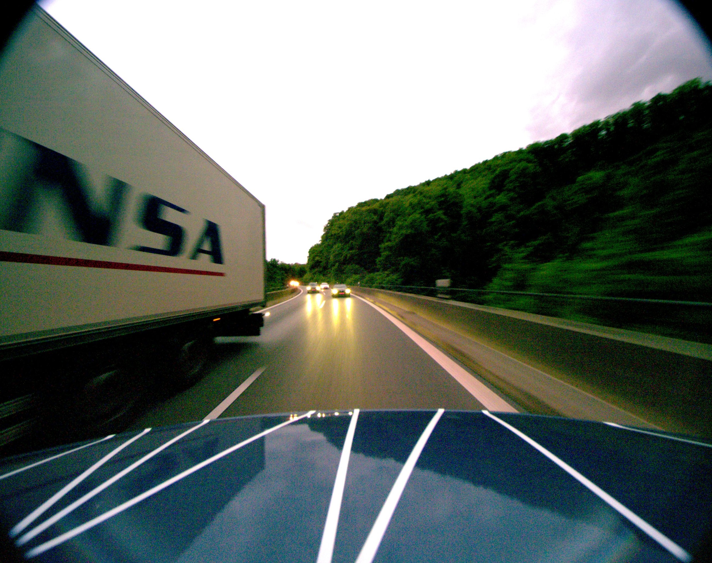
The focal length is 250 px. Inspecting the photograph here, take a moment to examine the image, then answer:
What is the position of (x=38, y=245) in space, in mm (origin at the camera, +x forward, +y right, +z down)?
(2029, -2588, -314)

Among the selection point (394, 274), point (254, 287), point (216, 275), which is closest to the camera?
point (216, 275)

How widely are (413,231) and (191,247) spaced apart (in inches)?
2492

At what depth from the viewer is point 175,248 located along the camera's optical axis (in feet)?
11.7

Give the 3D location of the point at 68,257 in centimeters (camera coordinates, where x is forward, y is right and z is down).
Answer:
(224, -259, -24)

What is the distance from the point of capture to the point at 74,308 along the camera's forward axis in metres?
2.28

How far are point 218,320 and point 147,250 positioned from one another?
1.93 metres

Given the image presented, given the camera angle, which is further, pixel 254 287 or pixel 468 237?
pixel 468 237

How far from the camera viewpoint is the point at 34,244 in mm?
2001

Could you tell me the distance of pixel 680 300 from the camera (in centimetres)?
851

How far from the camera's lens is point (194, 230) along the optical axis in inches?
158

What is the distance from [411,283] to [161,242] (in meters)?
65.0

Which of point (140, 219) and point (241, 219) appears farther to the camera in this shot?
point (241, 219)

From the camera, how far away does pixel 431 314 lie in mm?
8214

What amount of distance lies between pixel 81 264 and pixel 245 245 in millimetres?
3672

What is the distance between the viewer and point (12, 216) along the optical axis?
187 cm

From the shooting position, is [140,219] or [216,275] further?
[216,275]

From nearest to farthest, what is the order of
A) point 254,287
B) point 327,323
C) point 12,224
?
1. point 12,224
2. point 254,287
3. point 327,323

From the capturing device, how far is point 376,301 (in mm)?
18157

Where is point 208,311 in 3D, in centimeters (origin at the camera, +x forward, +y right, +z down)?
(440, -261, 47)

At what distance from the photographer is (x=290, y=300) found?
24812 mm

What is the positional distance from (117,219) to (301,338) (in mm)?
5619

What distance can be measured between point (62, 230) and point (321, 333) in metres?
6.71
